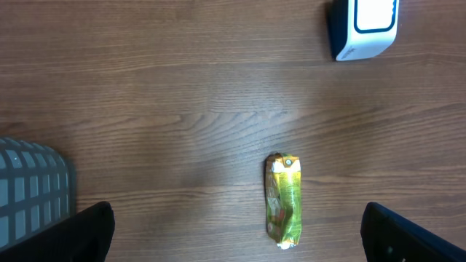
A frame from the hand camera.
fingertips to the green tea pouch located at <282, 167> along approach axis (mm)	233
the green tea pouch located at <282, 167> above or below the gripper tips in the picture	above
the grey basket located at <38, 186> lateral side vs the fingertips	left
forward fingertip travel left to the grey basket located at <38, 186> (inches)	6.0
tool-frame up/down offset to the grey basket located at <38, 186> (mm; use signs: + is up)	-111
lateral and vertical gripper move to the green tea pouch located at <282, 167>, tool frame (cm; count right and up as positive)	(7.4, -13.7)
